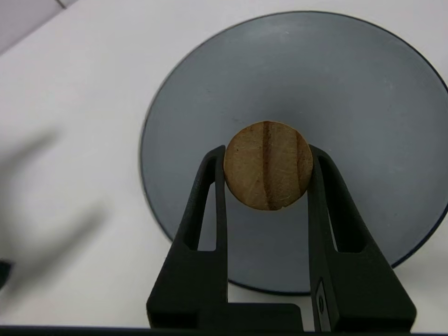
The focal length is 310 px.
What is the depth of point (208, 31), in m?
0.333
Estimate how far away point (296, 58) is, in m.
0.271
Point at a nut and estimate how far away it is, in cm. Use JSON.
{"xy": [268, 165], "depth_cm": 12.0}
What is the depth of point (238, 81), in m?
0.274
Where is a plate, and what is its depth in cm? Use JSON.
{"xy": [379, 107], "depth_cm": 23.7}
